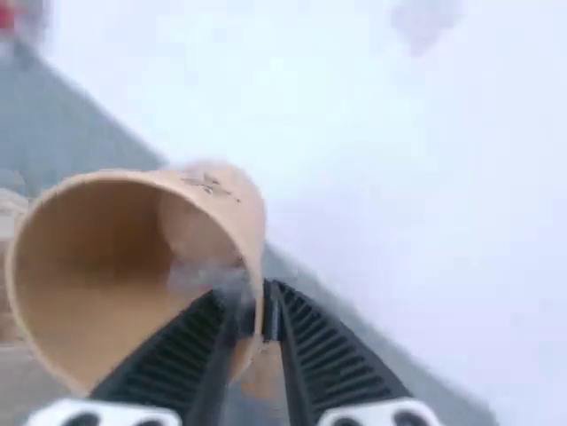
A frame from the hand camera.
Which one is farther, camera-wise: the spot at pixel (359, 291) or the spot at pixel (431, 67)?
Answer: spot at pixel (359, 291)
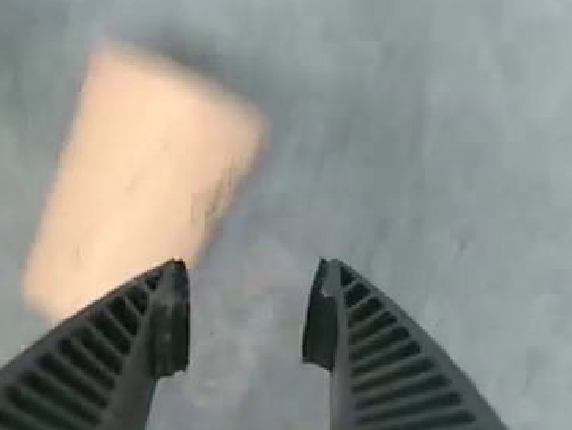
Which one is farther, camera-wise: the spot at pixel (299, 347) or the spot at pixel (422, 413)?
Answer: spot at pixel (299, 347)
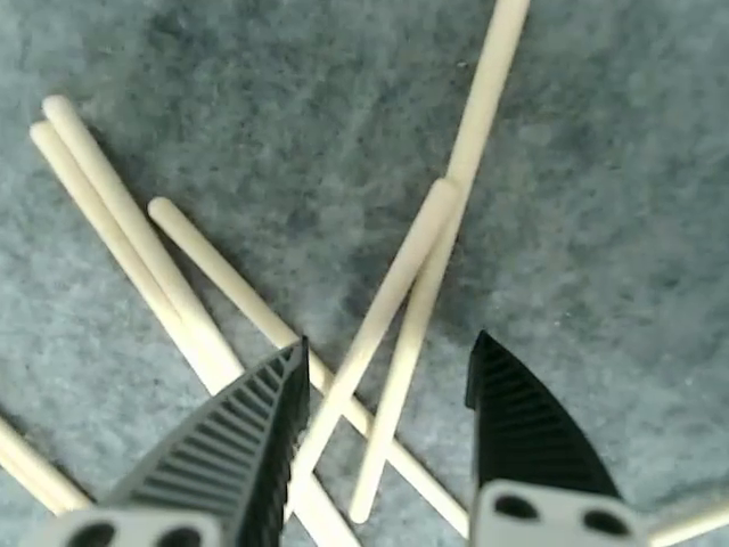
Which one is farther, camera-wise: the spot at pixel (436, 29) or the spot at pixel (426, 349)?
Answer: spot at pixel (426, 349)
